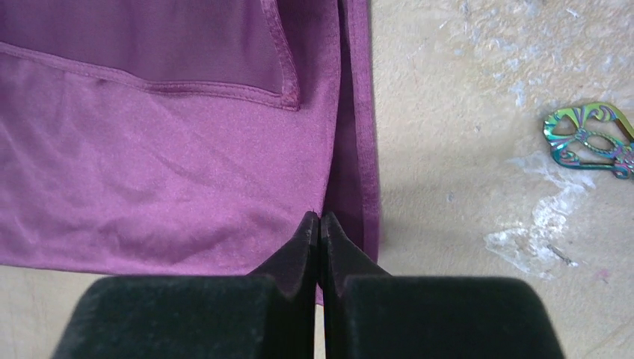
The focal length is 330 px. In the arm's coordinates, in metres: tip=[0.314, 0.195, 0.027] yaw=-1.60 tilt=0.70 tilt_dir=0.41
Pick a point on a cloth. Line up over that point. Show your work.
Cloth: pixel (188, 121)
Where the gripper would land: (331, 206)
Offset right in the image ≈ -0.083 m
Offset up in the image ≈ 0.041 m
Image right, in the arm's axes = (cos(yaw), sin(yaw)) = (cos(-1.60), sin(-1.60)) = (-0.029, -1.000)
Image up, in the arm's axes = (-sin(yaw), cos(yaw)) = (1.000, -0.029)
Move = offset right × image right + offset up × image up = -0.083 × (-0.029, -1.000) + 0.041 × (1.000, -0.029) = (0.043, 0.082) m
New position = tip + move = (0.314, 0.195) + (0.043, 0.082) = (0.357, 0.277) m
Distance to move = √(0.043² + 0.082²) = 0.093 m
Already lined up (within 0.02 m)? 0.093 ≥ 0.02, so no
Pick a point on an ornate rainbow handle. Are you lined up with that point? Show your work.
Ornate rainbow handle: pixel (599, 110)
Where the gripper would land: (331, 206)
Offset right in the image ≈ 0.105 m
Offset up in the image ≈ 0.049 m
Image right, in the arm's axes = (cos(yaw), sin(yaw)) = (cos(-1.60), sin(-1.60)) = (-0.029, -1.000)
Image up, in the arm's axes = (-sin(yaw), cos(yaw)) = (1.000, -0.029)
Move = offset right × image right + offset up × image up = 0.105 × (-0.029, -1.000) + 0.049 × (1.000, -0.029) = (0.046, -0.106) m
New position = tip + move = (0.314, 0.195) + (0.046, -0.106) = (0.360, 0.089) m
Distance to move = √(0.046² + (-0.106)²) = 0.116 m
Lined up (within 0.02 m)? 0.116 ≥ 0.02, so no
